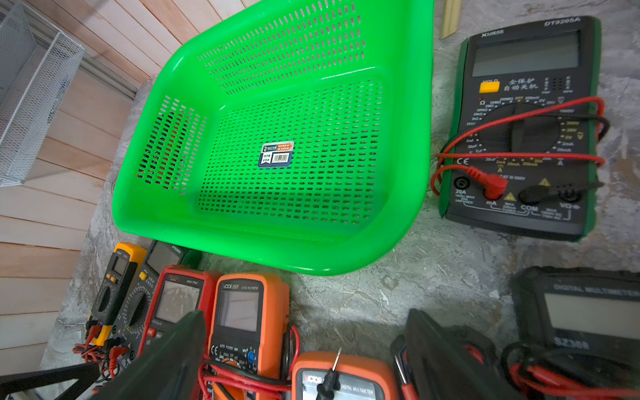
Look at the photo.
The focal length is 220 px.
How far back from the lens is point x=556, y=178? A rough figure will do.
The camera is 15 cm from point x=556, y=178.
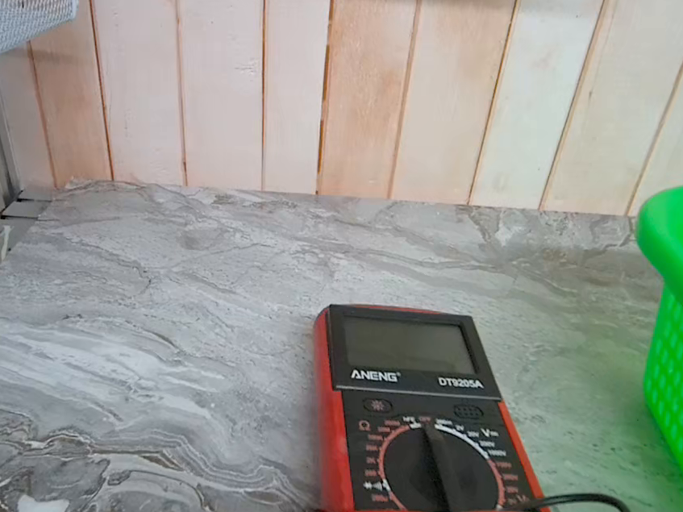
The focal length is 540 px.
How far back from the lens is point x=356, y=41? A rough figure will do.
The camera is 43 cm from point x=356, y=41.
